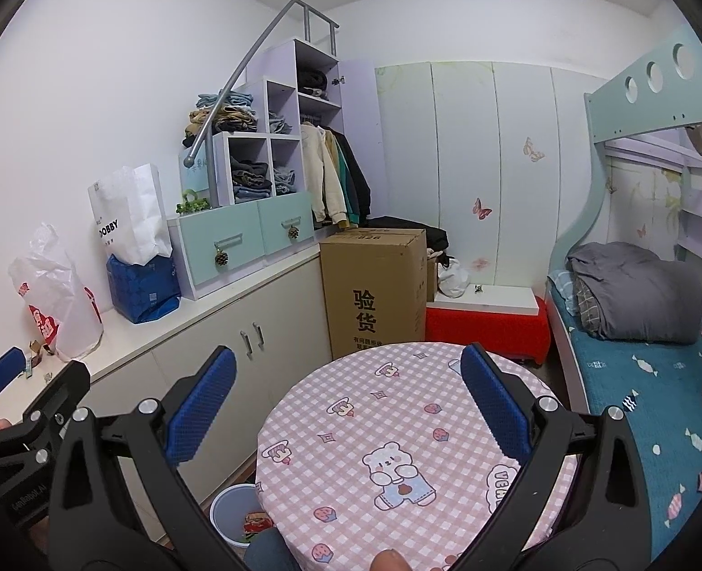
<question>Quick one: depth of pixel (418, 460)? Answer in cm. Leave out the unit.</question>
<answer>37.4</answer>
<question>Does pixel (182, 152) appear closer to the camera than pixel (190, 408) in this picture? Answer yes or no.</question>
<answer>No</answer>
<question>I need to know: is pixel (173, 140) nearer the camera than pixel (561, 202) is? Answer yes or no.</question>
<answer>Yes</answer>
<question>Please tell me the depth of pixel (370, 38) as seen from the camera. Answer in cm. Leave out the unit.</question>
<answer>136.8</answer>
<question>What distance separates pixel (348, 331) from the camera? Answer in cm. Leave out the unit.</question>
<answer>142.7</answer>
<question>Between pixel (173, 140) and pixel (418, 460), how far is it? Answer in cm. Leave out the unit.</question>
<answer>146.5</answer>
